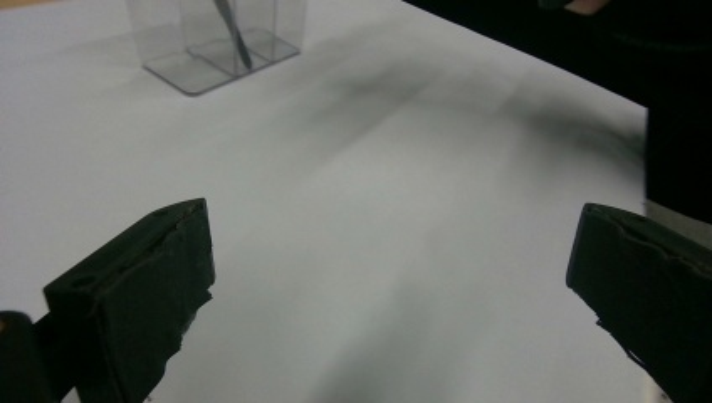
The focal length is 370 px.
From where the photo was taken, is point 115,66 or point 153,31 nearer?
point 153,31

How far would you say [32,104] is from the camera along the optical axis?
0.746 ft

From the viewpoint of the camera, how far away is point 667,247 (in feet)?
0.219

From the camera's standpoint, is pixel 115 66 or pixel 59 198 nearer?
pixel 59 198

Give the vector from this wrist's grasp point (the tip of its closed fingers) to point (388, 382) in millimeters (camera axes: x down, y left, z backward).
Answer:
(70, -5, -44)

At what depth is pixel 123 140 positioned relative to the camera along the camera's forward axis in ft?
0.730

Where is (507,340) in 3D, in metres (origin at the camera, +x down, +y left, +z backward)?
(0.069, -0.076, -0.182)

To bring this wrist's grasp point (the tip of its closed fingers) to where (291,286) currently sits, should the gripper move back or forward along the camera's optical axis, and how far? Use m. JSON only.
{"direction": "forward", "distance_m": 0.065}

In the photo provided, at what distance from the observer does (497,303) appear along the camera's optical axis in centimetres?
19.6

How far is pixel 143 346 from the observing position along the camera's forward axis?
63mm

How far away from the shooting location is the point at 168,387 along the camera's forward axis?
140 mm

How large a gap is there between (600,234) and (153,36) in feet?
0.950

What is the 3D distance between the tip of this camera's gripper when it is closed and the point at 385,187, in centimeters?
12.8

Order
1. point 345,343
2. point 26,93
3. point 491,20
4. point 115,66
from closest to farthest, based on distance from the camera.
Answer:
1. point 345,343
2. point 26,93
3. point 115,66
4. point 491,20

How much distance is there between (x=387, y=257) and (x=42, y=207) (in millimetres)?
177

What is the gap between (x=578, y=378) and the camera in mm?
176

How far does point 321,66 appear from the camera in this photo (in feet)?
1.091

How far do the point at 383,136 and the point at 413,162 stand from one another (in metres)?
0.032

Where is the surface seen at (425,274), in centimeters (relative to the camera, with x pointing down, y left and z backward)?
(4.0, -3.8, -20.0)

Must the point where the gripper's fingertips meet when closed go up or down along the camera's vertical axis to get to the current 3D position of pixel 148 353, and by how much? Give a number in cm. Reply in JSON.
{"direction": "down", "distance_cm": 1.9}

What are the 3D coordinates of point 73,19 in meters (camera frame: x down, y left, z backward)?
(-0.154, 0.238, -0.305)

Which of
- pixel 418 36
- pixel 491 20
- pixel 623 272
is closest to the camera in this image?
pixel 623 272

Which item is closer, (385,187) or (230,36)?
(385,187)

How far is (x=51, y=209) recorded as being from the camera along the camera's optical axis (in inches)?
7.14

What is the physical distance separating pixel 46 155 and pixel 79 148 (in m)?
0.016

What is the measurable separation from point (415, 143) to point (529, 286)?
0.424 ft

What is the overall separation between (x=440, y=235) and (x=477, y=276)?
0.104 feet
